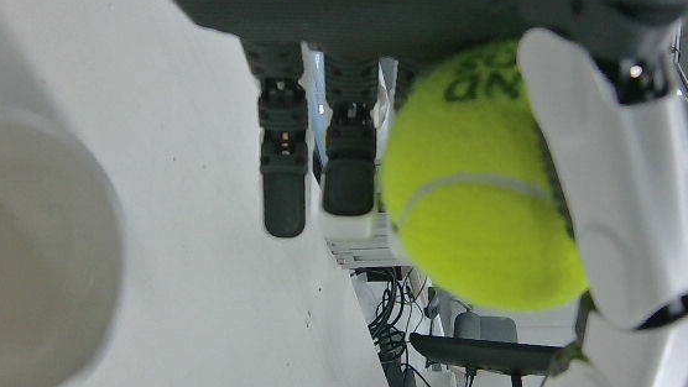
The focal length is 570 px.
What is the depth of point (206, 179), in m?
0.443
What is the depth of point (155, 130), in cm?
38.8
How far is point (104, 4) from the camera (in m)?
0.350
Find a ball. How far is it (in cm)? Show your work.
Pixel: (484, 194)
Edge pixels: (434, 68), (505, 310)
Apparent size = sqrt((505 - 434)**2 + (310 - 68)**2) = 252 px
Actual size ~ 4.9 cm
Distance from the camera = focal length * actual size / apparent size = 570 * 4.9 / 252 = 11.1 cm
